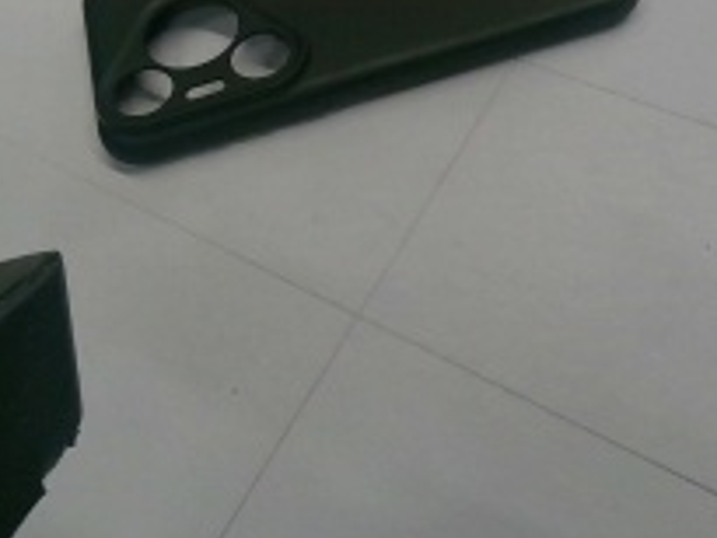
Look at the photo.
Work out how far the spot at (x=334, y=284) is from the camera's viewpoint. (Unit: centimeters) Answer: 20
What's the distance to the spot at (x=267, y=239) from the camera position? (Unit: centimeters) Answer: 21
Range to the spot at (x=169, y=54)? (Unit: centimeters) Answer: 24
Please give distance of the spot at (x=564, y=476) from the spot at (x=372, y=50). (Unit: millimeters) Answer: 128
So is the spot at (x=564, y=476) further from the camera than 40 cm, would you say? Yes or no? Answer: no
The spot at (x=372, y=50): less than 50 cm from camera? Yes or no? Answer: yes
